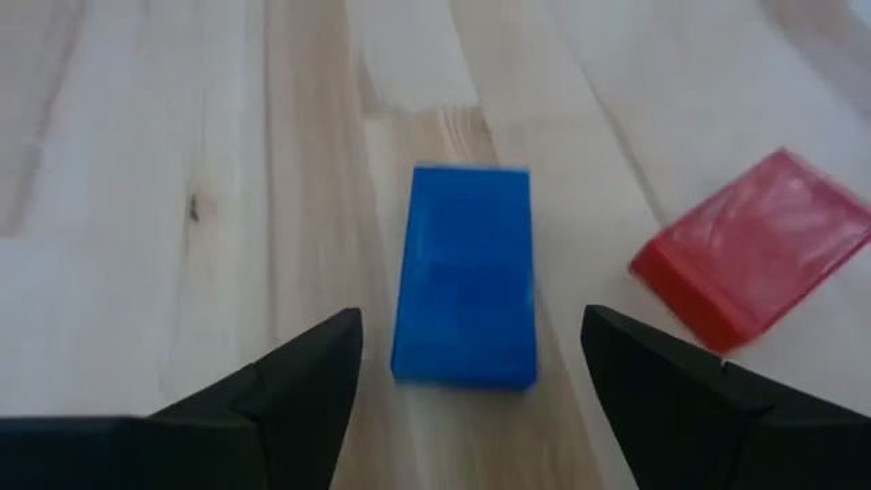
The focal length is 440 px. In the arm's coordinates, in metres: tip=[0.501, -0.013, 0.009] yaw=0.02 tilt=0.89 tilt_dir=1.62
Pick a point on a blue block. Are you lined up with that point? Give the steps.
Blue block: at (464, 272)
Where the gripper would land if lowered straight down: (479, 326)
Offset right in the picture ≈ -0.004 m
Offset up in the picture ≈ 0.013 m
Picture right, in the arm's axes = (cos(yaw), sin(yaw)) = (cos(0.02), sin(0.02)) = (1.000, 0.020)
Picture up, in the arm's axes = (-sin(yaw), cos(yaw)) = (-0.020, 1.000)
Move = offset right × picture right + offset up × picture up = -0.004 × (1.000, 0.020) + 0.013 × (-0.020, 1.000) = (-0.004, 0.013) m
New position = tip + move = (0.501, -0.013) + (-0.004, 0.013) = (0.497, 0.000) m
Length of the move = √((-0.004)² + 0.013²) = 0.014 m
Lined up (within 0.02 m)? 0.014 < 0.02, so yes
